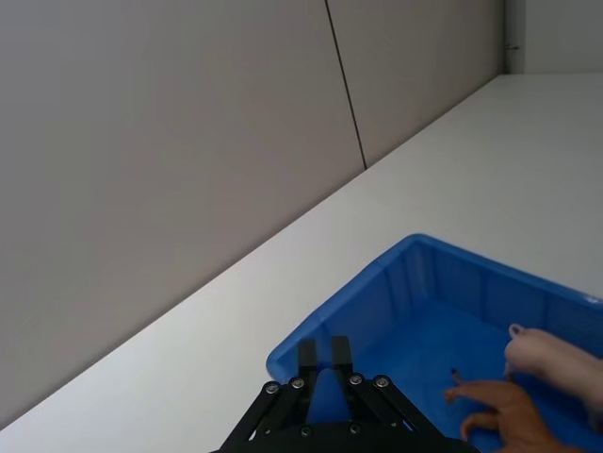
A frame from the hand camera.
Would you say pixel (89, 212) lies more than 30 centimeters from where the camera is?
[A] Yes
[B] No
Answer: A
